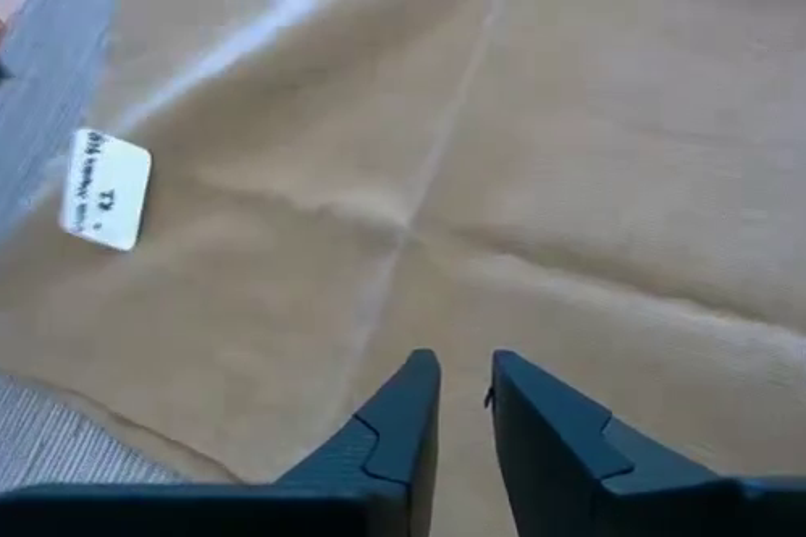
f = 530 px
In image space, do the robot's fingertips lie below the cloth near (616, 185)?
Yes.
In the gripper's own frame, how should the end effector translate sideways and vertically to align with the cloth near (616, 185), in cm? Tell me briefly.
The gripper should go 5.3 cm right and 2.7 cm up.
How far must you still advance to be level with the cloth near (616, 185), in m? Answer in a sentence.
In the gripper's forward direction, the gap from the tips to the cloth near (616, 185) measures 0.086 m.
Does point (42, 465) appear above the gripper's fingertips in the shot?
No.
